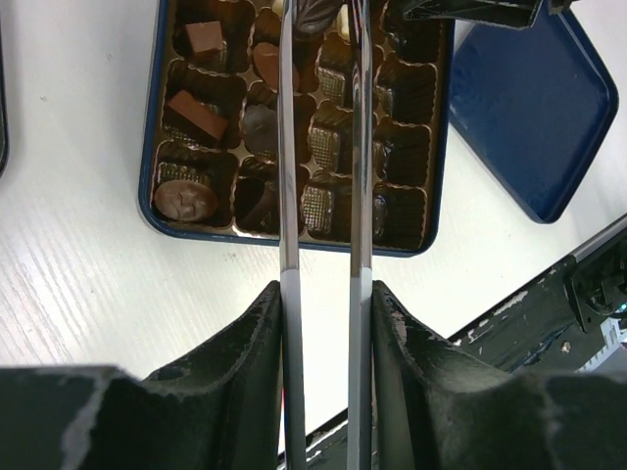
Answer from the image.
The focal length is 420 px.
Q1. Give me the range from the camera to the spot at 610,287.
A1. 43 cm

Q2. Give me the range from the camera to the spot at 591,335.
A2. 43 cm

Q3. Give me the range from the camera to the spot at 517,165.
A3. 39 cm

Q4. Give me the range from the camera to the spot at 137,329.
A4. 26 cm

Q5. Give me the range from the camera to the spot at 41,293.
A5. 24 cm

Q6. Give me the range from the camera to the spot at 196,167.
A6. 25 cm

